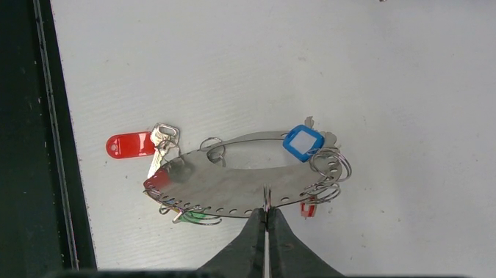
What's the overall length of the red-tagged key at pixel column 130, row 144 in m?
Around 0.044 meters, longest side.
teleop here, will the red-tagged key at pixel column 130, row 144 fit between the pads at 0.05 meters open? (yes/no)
yes
